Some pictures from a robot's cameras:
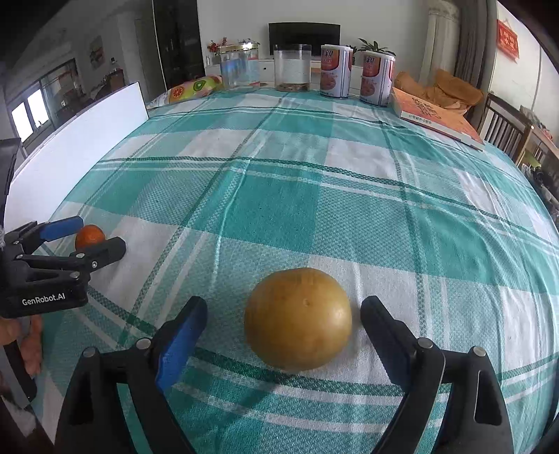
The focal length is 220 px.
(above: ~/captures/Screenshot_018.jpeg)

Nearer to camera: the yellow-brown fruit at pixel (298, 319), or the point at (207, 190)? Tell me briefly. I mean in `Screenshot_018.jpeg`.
The yellow-brown fruit at pixel (298, 319) sits closer.
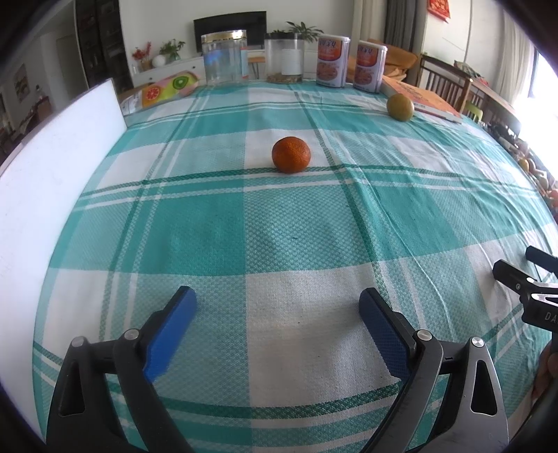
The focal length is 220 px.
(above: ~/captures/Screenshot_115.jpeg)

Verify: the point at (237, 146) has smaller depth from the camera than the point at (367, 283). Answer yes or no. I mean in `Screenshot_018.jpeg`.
no
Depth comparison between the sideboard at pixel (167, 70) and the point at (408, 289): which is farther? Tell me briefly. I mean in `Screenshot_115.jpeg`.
The sideboard at pixel (167, 70) is further.
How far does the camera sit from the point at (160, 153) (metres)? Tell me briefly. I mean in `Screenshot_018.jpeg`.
I'd say 0.237 m.
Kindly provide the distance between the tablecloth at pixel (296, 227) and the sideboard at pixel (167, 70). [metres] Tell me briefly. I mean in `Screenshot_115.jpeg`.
That's roughly 2.925 m.
